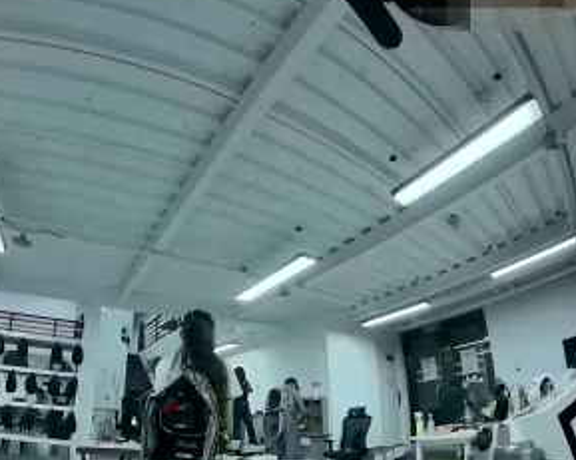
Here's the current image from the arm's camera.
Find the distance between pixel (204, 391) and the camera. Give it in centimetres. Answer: 109.4 centimetres
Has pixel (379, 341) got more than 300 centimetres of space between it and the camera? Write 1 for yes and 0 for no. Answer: 1
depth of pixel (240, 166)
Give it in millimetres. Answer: 2658 millimetres
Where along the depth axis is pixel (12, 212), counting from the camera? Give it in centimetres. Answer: 229.0 centimetres
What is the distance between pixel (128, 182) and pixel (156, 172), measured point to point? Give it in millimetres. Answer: 286 millimetres
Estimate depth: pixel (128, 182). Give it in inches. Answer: 98.8 inches
